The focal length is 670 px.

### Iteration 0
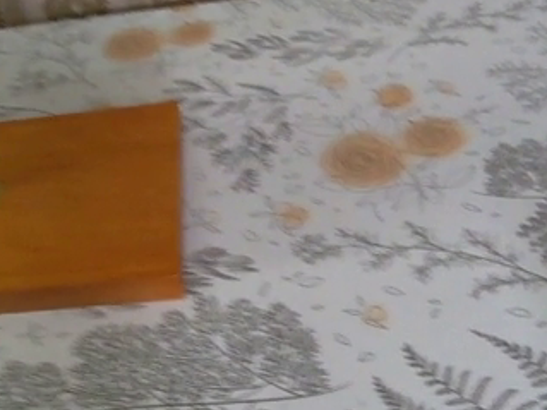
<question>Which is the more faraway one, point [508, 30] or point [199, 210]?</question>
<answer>Point [508, 30]</answer>
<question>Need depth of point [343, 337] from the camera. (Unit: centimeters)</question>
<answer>Approximately 28.8 centimeters</answer>
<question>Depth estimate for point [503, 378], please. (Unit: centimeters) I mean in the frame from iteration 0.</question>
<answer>Approximately 27.4 centimeters</answer>

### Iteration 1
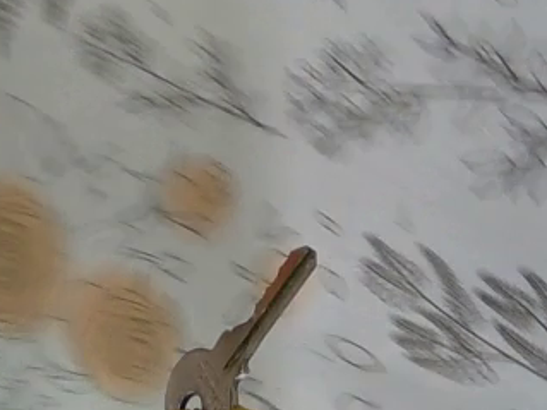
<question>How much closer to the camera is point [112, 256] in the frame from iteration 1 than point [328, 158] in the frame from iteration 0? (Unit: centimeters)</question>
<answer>20.3 centimeters</answer>
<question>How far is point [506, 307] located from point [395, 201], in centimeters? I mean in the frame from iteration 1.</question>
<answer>Approximately 2.8 centimeters</answer>

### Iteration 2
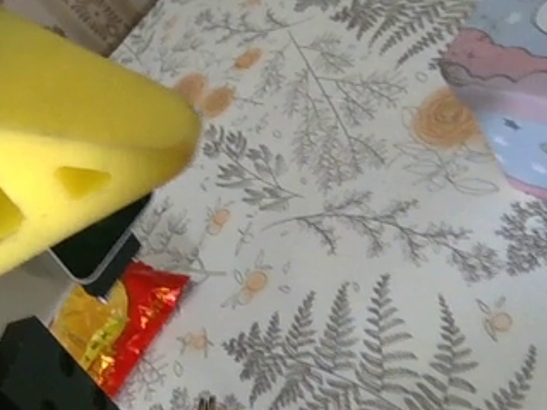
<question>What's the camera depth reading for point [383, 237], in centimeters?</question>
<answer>Approximately 32.6 centimeters</answer>
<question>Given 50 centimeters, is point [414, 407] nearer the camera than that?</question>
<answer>Yep</answer>
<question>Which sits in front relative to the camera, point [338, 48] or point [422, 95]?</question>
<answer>Point [422, 95]</answer>
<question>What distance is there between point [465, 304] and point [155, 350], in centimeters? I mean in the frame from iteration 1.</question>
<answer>Approximately 6.8 centimeters</answer>
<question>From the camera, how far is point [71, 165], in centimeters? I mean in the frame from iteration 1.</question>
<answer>Approximately 16.2 centimeters</answer>

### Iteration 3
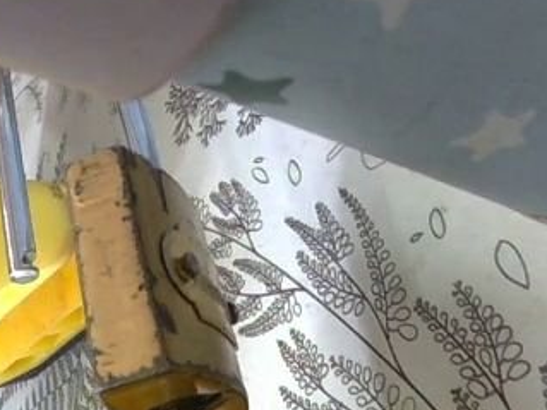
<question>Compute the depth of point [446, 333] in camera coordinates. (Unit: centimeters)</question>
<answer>Approximately 9.3 centimeters</answer>
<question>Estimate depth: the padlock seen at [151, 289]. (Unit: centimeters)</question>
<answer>Approximately 6.5 centimeters</answer>
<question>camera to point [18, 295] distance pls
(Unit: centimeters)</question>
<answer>Approximately 11.9 centimeters</answer>
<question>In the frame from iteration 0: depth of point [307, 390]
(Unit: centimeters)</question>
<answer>Approximately 27.2 centimeters</answer>
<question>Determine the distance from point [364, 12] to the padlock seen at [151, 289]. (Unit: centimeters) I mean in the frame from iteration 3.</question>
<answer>Approximately 3.3 centimeters</answer>
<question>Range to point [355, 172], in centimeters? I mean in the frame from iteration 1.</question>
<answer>Approximately 13.9 centimeters</answer>
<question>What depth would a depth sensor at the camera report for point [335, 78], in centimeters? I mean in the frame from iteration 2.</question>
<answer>Approximately 41.1 centimeters</answer>
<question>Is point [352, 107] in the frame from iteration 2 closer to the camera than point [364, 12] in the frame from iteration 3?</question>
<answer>Nope</answer>
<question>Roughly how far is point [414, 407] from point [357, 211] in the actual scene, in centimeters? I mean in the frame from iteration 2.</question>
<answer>Approximately 10.5 centimeters</answer>
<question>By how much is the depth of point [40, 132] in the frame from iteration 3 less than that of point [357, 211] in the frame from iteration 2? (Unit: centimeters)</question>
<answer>9.3 centimeters</answer>
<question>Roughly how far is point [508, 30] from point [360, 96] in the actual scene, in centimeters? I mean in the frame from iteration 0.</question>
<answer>Approximately 11.2 centimeters</answer>
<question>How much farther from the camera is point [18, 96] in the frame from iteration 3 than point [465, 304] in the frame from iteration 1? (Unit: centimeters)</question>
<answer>15.4 centimeters</answer>
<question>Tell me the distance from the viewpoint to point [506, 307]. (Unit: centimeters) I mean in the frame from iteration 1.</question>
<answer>Approximately 13.0 centimeters</answer>
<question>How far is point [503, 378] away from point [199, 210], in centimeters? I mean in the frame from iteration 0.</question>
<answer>Approximately 15.7 centimeters</answer>
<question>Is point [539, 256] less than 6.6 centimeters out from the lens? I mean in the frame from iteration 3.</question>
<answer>Nope</answer>
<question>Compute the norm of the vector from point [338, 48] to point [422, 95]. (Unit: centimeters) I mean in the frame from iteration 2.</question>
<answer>Approximately 8.3 centimeters</answer>
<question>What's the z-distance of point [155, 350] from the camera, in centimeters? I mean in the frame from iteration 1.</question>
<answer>Approximately 15.3 centimeters</answer>
